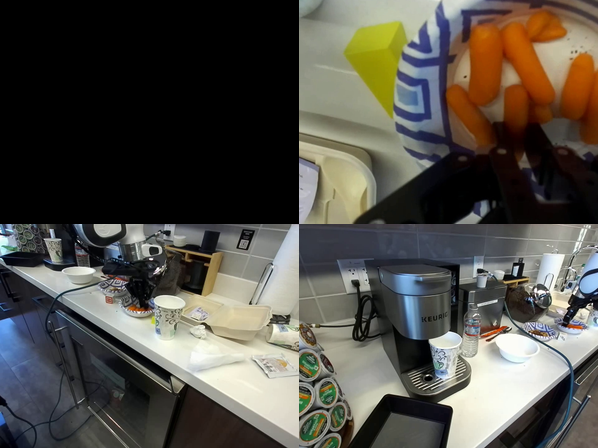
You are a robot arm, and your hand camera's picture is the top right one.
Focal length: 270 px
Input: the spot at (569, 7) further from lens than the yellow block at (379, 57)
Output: Nope.
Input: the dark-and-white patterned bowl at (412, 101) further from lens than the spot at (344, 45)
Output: Nope.
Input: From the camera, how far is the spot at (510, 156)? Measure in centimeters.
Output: Roughly 12.1cm.
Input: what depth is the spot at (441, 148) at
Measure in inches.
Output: Roughly 6.0in.
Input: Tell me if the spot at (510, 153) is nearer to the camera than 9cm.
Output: Nope.
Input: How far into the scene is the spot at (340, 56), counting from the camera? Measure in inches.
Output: Roughly 7.3in.
